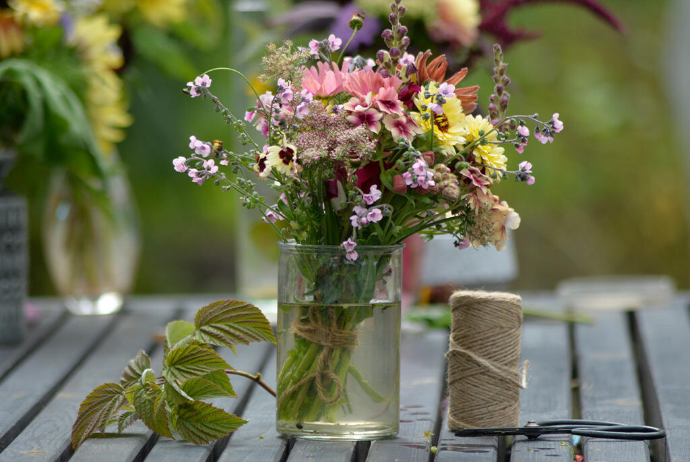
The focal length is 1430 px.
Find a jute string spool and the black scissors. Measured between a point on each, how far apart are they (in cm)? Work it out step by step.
Jute string spool: at (484, 359), depth ≈ 119.0 cm
Black scissors: at (572, 429), depth ≈ 118.2 cm
Offset across the image ≈ 9.2 cm
Depth offset = 119.0 - 118.2 = 0.8 cm
Distance = √(offset across the image² + depth offset²) = √(9.2² + 0.8²) = 9.2 cm
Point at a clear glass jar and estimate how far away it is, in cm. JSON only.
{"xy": [338, 342], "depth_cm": 114.5}
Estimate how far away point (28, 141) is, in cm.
154.7
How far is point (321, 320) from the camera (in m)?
1.146
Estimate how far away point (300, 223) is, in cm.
114.7
